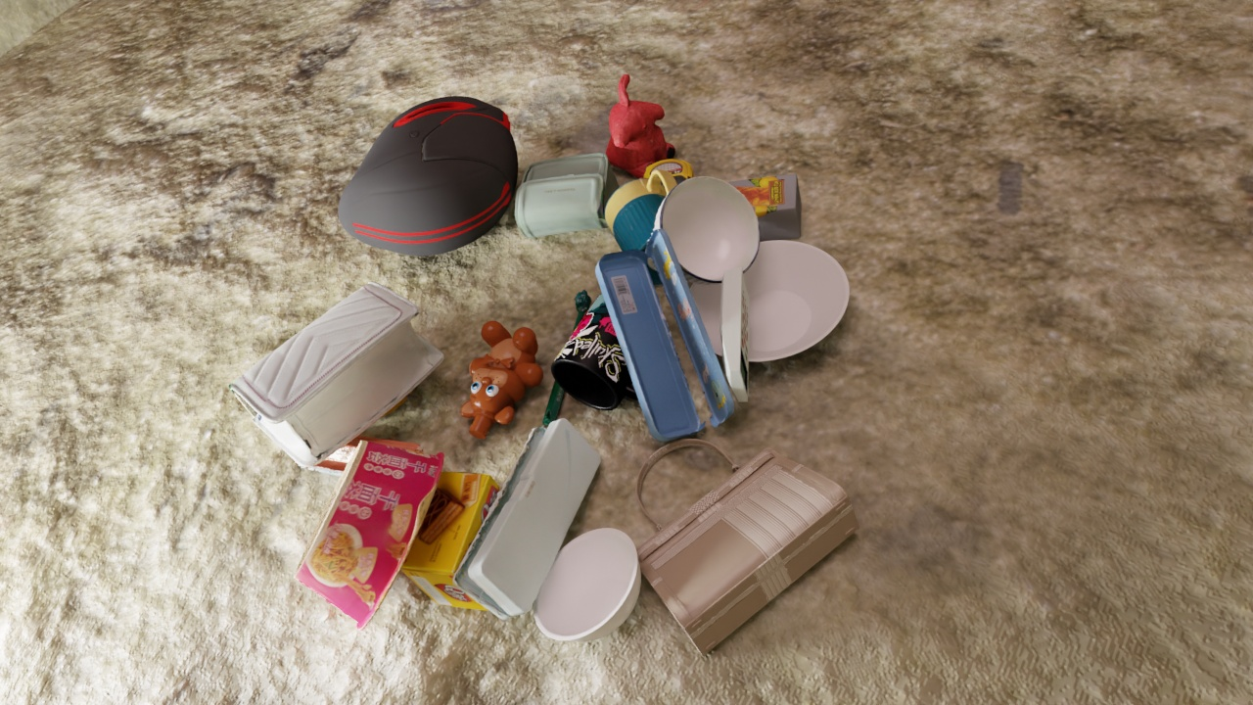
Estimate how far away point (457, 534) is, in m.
0.824
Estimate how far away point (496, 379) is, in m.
0.961
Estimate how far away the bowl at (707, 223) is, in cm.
97.8
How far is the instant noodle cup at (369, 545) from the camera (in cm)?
83.6
